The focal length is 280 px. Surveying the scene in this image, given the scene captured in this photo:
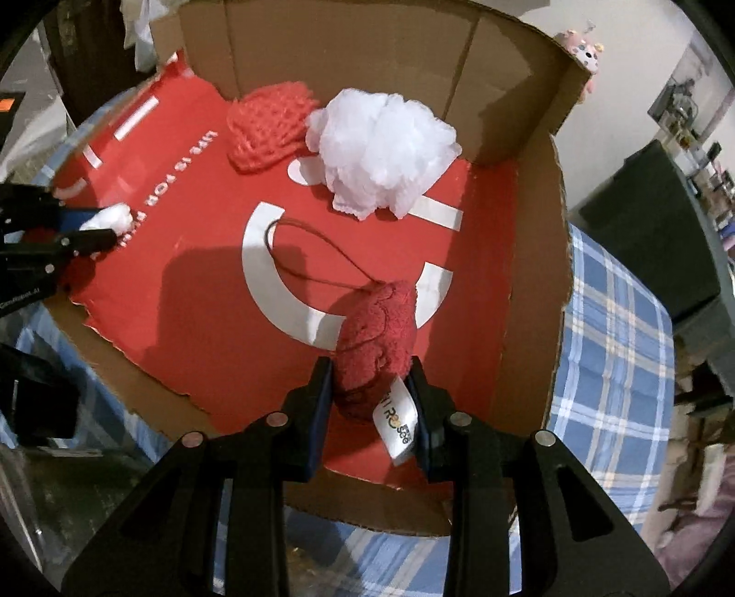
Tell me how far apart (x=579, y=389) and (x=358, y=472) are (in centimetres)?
16.3

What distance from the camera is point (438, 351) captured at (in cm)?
15.3

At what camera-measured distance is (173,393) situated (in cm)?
12.0

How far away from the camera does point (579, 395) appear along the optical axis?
5.94 inches

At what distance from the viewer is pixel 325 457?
0.124m

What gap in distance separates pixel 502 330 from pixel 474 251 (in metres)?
0.064

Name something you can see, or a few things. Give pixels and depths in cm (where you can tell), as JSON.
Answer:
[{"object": "dark red plush", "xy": [379, 342], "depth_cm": 10.6}, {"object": "pink plush", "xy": [581, 51]}]

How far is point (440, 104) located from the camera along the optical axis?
18.0cm

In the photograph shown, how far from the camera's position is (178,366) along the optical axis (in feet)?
0.429

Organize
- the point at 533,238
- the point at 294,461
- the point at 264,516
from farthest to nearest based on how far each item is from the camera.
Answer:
1. the point at 533,238
2. the point at 294,461
3. the point at 264,516

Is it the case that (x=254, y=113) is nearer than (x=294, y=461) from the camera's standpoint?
No

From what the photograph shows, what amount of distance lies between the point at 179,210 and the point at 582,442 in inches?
13.44

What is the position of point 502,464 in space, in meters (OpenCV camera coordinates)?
(0.038, 0.048, 0.061)

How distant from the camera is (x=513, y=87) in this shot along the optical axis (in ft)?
0.462

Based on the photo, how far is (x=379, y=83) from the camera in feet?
0.597

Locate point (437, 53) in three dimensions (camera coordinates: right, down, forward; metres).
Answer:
(0.051, -0.170, 0.143)

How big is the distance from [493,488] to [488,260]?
0.474 feet

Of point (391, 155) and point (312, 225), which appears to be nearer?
point (391, 155)
